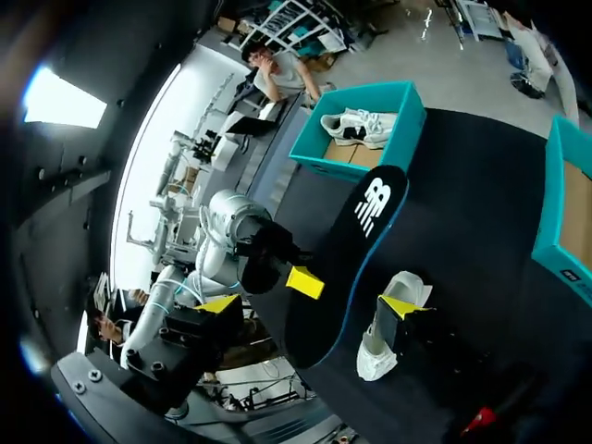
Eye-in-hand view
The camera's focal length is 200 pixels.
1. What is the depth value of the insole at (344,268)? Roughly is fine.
19 centimetres
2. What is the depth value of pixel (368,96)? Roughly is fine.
51 centimetres
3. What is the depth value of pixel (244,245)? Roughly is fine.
23 centimetres
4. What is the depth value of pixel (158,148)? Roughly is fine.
302 centimetres
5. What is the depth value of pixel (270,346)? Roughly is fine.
141 centimetres
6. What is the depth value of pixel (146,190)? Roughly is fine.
315 centimetres
